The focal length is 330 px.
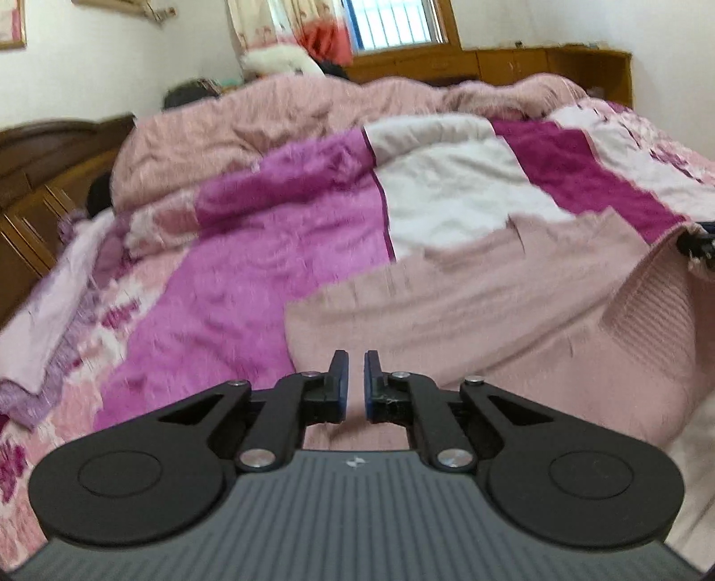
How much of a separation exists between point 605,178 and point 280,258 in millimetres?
608

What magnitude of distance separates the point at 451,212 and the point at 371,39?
270.8 cm

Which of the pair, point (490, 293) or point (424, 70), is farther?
point (424, 70)

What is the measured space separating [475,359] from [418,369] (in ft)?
0.160

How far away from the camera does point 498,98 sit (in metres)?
0.683

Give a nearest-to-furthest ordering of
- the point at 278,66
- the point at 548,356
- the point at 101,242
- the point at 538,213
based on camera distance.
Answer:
the point at 548,356, the point at 538,213, the point at 101,242, the point at 278,66

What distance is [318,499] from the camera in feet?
0.161

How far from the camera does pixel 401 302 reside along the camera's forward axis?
35.5cm

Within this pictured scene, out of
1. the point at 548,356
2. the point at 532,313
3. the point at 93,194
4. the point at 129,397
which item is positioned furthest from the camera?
the point at 93,194

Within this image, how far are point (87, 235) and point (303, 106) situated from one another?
71.5 cm

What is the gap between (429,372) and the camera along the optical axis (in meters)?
0.265

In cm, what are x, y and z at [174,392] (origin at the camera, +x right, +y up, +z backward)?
(-20.6, -12.6, -32.3)

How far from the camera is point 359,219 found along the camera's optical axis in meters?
0.559

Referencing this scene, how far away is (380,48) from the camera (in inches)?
90.01

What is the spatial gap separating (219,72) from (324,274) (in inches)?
103.57

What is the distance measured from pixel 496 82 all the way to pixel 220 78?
215.0 centimetres

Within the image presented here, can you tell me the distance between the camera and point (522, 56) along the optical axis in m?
1.751

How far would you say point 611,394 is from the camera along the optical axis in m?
0.196

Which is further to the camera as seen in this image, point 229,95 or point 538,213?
point 229,95

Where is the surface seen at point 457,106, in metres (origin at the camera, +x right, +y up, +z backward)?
(0.246, 0.431, -0.720)

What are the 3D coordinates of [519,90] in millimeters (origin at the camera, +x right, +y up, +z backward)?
(442, 518, -727)

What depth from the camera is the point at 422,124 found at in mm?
656

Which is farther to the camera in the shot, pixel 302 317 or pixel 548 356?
pixel 302 317
